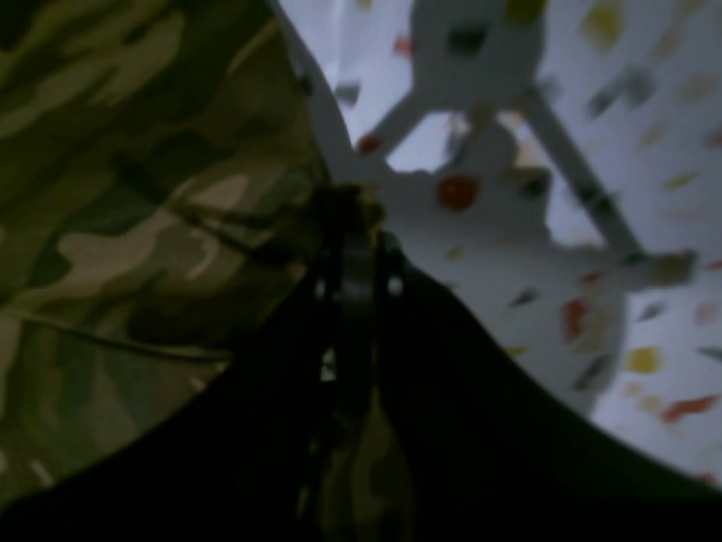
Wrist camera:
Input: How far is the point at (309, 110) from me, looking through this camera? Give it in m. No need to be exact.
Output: 0.13 m
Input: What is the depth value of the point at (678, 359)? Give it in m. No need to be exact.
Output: 0.15 m
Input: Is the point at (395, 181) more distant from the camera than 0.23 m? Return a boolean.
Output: false
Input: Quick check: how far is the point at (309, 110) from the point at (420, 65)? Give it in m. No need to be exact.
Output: 0.04 m
